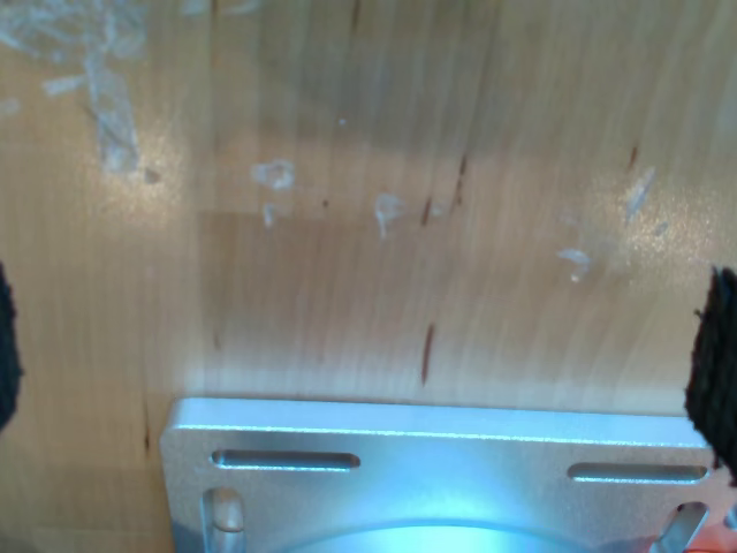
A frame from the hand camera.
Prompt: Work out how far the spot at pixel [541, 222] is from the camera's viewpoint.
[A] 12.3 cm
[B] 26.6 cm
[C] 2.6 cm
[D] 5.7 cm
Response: [A] 12.3 cm

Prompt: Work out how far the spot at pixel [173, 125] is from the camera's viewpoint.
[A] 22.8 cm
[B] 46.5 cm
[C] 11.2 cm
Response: [C] 11.2 cm

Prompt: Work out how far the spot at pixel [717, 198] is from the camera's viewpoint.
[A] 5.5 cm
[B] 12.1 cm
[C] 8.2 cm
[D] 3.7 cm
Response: [B] 12.1 cm

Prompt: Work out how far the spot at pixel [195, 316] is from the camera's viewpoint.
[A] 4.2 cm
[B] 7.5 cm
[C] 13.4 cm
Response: [C] 13.4 cm

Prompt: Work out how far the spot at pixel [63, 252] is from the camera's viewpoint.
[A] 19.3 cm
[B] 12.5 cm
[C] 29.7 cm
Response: [B] 12.5 cm

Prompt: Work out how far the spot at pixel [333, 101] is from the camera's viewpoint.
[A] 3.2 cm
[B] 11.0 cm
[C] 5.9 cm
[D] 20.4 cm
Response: [B] 11.0 cm

